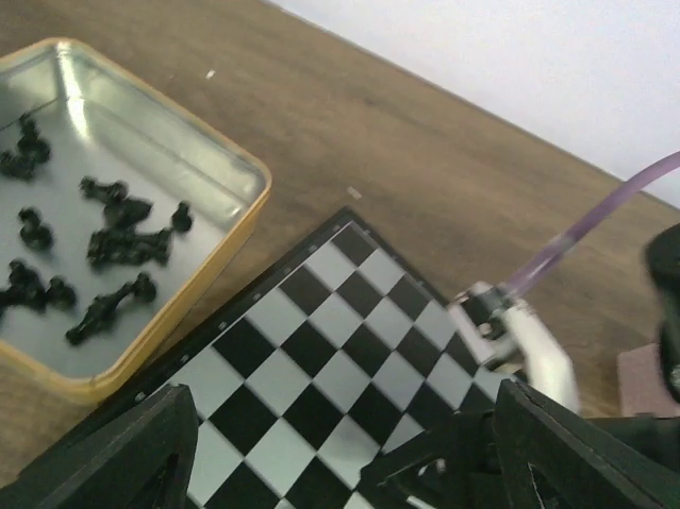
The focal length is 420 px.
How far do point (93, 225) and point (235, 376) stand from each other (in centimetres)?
14.4

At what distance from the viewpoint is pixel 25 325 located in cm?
24.3

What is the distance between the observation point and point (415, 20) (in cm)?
52.1

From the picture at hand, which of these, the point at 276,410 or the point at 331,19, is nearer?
the point at 276,410

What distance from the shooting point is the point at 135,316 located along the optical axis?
0.269 metres

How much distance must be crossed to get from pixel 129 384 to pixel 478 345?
194mm

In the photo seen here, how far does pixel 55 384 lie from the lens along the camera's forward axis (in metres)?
0.194

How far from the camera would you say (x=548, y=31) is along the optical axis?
19.89 inches

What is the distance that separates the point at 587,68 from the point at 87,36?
573 mm

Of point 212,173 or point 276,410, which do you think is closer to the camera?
point 276,410

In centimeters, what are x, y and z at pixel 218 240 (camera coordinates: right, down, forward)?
(-9.3, -1.1, 32.0)

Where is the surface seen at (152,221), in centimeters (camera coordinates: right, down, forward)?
(-13.8, -2.4, 30.6)

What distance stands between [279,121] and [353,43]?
0.739 feet

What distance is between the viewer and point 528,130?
62.2 centimetres

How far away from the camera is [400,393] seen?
0.978 ft

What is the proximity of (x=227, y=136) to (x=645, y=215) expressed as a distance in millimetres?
602

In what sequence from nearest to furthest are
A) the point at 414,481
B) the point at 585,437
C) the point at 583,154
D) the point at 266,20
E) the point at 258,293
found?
the point at 585,437, the point at 414,481, the point at 258,293, the point at 266,20, the point at 583,154

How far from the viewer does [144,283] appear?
10.35 inches

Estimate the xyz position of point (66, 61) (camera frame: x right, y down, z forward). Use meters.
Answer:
(-0.192, -0.136, 0.293)

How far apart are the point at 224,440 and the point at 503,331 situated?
169 millimetres

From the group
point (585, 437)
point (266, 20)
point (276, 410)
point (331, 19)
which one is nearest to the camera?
point (585, 437)

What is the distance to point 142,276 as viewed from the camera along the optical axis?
0.856 ft

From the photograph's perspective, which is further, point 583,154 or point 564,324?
point 583,154
